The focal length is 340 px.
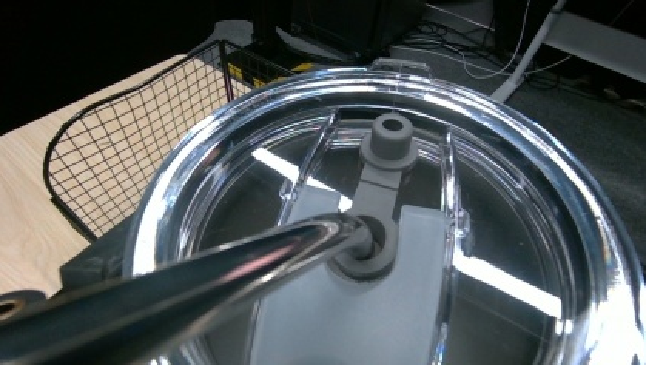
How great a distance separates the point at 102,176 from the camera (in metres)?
0.415

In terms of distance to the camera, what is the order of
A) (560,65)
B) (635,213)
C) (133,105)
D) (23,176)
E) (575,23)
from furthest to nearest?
(560,65)
(575,23)
(635,213)
(133,105)
(23,176)

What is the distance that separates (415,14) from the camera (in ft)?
6.012

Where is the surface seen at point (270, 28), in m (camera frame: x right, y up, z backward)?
(-0.240, 0.708, -1.531)

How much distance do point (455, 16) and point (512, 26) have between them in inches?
13.97

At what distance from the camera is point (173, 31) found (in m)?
1.260

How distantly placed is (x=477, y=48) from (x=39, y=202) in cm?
205.7

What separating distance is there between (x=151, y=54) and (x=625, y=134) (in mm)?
2071

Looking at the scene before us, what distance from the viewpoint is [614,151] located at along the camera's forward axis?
1461 millimetres

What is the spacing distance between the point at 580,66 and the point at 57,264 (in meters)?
2.185

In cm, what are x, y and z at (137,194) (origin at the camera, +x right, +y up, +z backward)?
(-22.3, -1.5, -40.3)

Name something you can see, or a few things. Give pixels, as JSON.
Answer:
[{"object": "metal straw", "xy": [188, 287]}]

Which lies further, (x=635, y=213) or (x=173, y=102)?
(x=635, y=213)

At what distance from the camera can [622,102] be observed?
1.691 metres

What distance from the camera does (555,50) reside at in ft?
5.355

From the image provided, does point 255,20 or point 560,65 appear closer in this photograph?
point 255,20

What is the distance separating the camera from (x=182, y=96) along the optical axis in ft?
1.722

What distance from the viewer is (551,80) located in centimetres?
176.9
